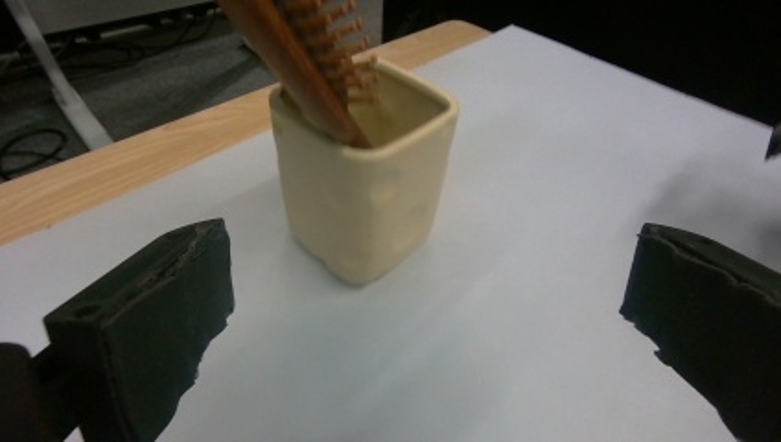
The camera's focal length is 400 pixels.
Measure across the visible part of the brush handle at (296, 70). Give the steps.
Real span: about 1.4 cm
Edge pixels: (282, 82), (311, 59)
Span in pixels = sqrt((311 - 282)^2 + (82 - 59)^2) = 37 px
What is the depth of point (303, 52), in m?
0.147
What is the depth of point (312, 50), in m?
0.149
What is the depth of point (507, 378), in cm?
22.9
